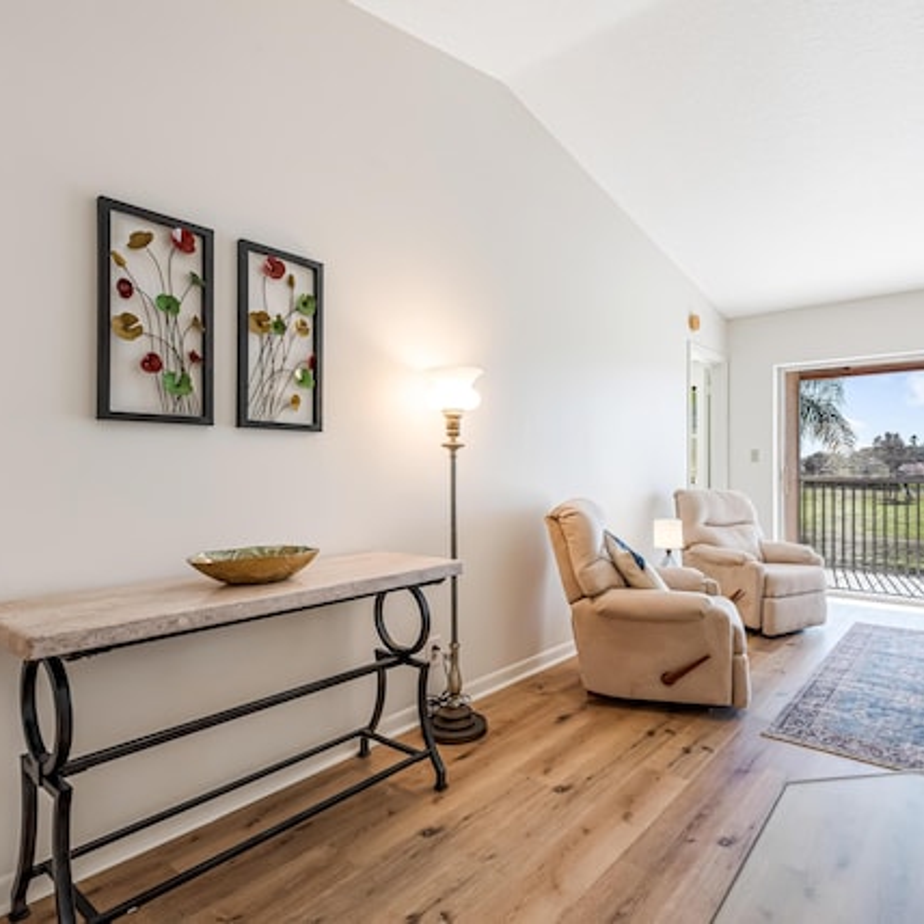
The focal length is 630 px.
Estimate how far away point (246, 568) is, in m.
1.830
